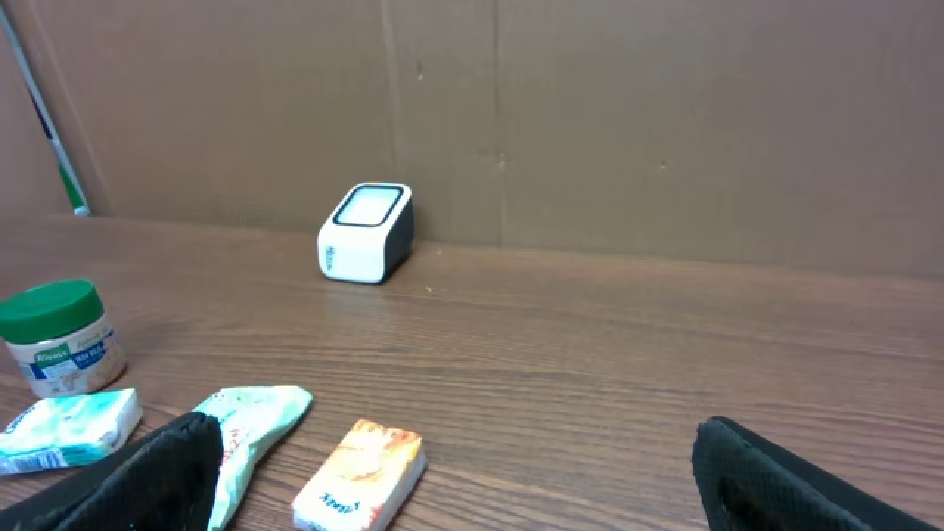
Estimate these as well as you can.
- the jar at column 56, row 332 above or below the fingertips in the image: Above
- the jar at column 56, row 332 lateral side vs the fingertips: Left
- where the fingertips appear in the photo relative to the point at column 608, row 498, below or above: Above
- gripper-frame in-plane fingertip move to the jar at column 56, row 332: Left by 32.4 cm and down by 13.2 cm
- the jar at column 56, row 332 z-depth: 37.1 cm
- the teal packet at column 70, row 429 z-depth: 32.9 cm
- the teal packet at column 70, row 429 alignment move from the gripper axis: Left by 27.8 cm and down by 17.1 cm
